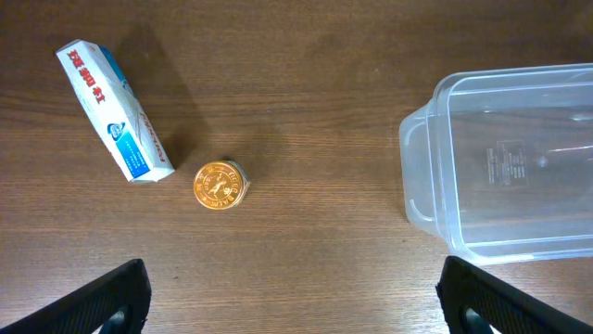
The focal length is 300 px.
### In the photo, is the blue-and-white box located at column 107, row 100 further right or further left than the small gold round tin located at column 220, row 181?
left

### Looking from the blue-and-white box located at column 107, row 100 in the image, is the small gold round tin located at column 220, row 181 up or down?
down

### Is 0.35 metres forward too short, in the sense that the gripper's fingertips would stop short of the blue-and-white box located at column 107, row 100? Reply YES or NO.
NO

